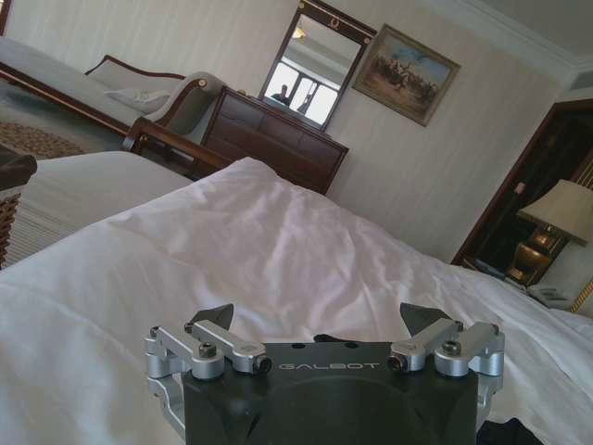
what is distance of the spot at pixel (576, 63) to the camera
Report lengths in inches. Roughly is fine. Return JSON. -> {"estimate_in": 126}
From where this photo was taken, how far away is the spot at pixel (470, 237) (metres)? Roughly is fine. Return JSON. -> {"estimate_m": 3.59}
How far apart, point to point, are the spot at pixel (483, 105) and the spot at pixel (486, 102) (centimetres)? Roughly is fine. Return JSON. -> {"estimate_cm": 4}
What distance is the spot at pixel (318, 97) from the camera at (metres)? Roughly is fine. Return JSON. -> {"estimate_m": 3.35}
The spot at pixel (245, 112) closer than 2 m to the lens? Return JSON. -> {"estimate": false}
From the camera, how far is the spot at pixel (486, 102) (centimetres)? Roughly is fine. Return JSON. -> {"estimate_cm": 335}
